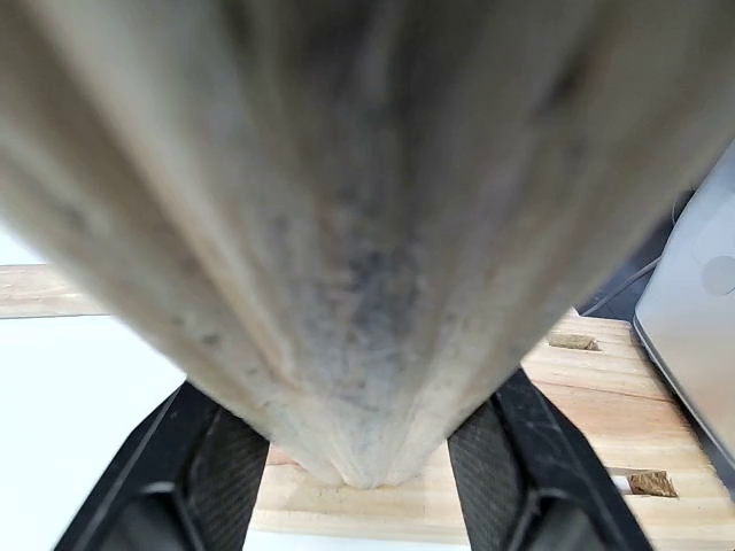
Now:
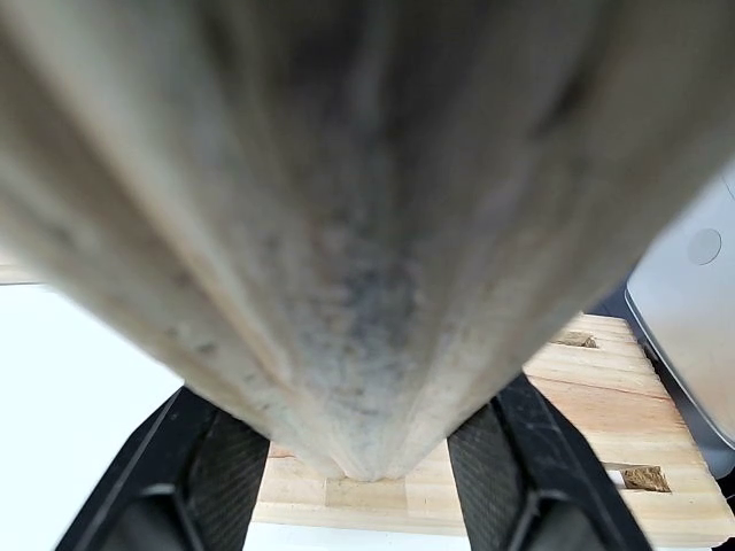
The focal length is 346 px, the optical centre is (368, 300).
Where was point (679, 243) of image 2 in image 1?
[691, 269]
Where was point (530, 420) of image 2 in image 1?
on the gripper
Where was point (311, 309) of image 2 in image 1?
moved
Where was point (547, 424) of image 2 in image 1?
on the gripper
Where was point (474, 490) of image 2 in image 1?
on the gripper
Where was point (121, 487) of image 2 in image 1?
on the gripper
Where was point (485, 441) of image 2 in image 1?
on the gripper
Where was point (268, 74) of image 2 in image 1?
moved
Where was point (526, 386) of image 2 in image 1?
on the gripper
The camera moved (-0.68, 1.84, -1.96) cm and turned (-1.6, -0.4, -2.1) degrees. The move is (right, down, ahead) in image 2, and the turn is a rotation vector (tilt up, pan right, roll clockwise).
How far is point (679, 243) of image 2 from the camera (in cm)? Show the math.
Same point in image 1: (691, 269)
Lens distortion: small
Without the rotation = (691, 269) rotated by (1.6, 0.4, 2.1) degrees = (697, 271)
Disparity in y = 271 - 243 = 28 px
Pixels from centre = 271 - 300 = -29 px
Depth = (focal length * move down - pixels from centre * move ahead) / disparity = (346 * 1.84 - (-29) * (-1.96)) / 28 = (636.64 - 56.84) / 28 = 579.8 / 28 = 20.7 cm
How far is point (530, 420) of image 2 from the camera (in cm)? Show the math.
Same point in image 1: it moves with the camera, so can't triangulate
Estimated depth: about 6.0 cm
